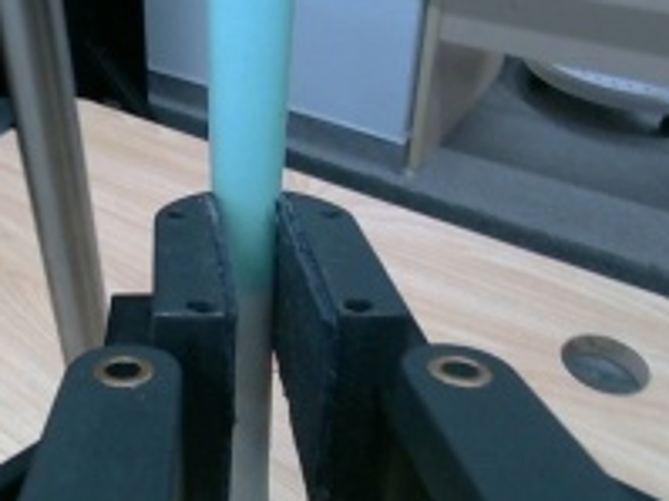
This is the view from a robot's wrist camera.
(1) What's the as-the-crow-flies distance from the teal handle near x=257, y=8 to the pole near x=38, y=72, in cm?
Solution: about 12.3 cm
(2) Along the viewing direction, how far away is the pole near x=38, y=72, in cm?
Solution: about 18.3 cm
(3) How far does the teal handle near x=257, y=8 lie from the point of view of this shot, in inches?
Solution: about 3.3 in
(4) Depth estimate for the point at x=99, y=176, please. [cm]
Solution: about 63.4 cm
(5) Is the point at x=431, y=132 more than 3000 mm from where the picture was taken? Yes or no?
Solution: no
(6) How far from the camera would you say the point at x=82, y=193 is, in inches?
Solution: about 8.4 in
